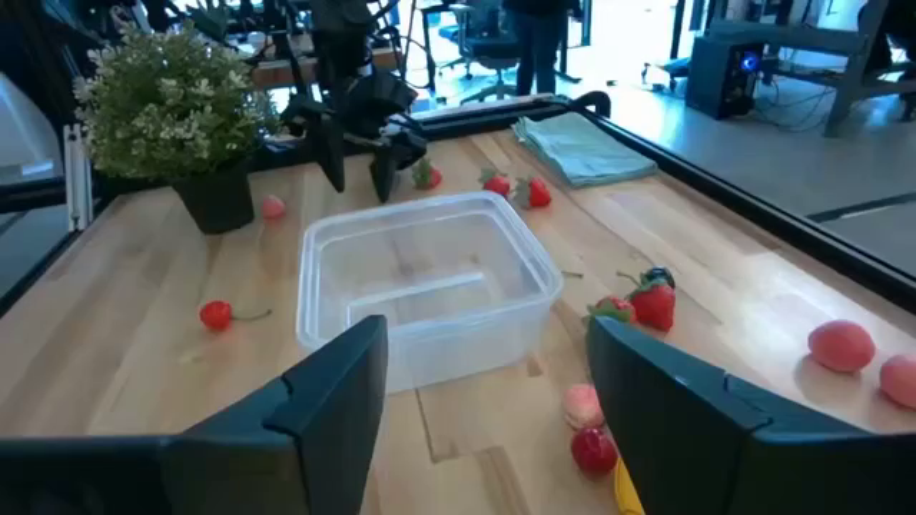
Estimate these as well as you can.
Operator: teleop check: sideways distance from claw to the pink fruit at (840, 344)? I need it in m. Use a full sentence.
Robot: The horizontal offset in the image from the tool tip to the pink fruit at (840, 344) is 0.238 m to the right.
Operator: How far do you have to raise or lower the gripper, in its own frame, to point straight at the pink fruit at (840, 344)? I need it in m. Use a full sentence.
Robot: In the gripper's own frame, the vertical correction needed to align with the pink fruit at (840, 344) is 0.101 m down.
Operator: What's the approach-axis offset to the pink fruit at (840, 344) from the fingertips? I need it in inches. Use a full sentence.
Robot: The gripper's remaining advance to be level with the pink fruit at (840, 344) is 6.5 in.
